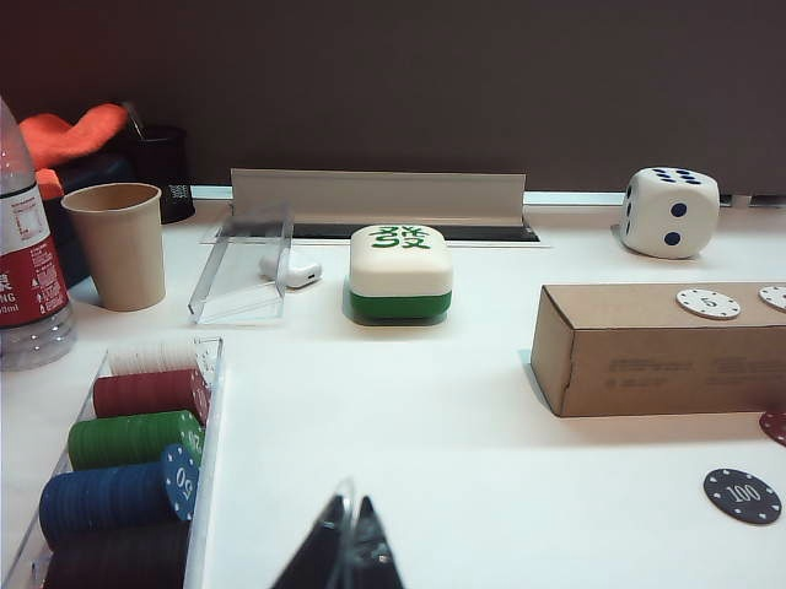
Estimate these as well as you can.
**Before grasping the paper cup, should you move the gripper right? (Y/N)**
N

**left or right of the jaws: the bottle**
Left

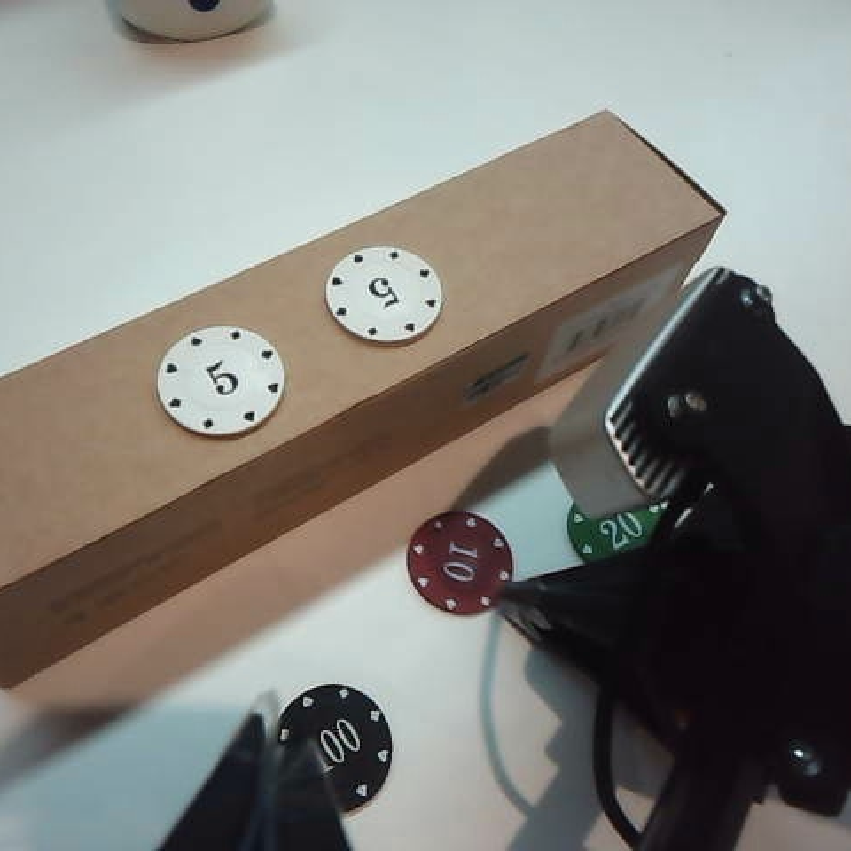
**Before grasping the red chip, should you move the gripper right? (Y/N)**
Y

